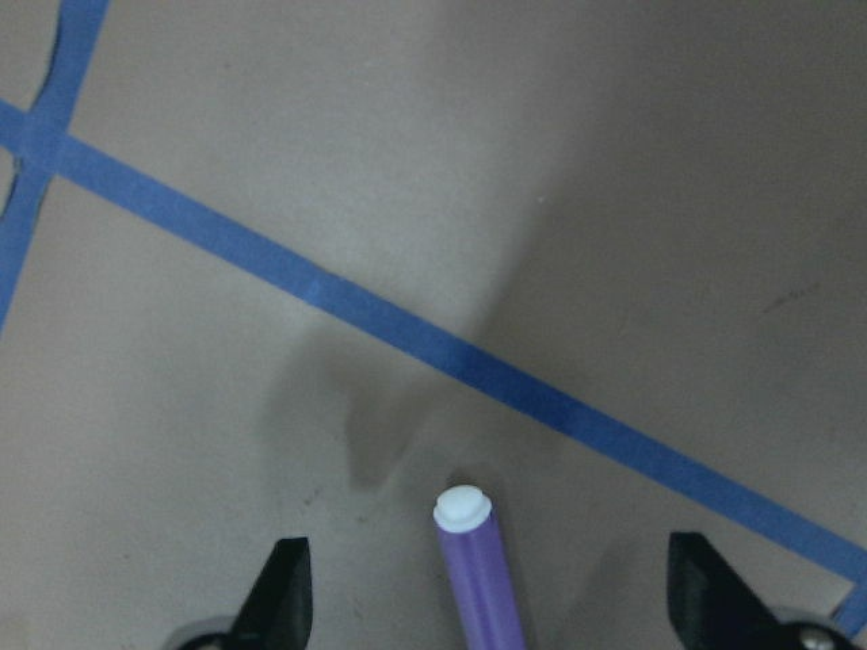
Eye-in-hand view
(1) How far away does the purple pen sit from the point where this was shot? Roughly is fine. Tell me briefly.
Solution: It's about 16cm away.
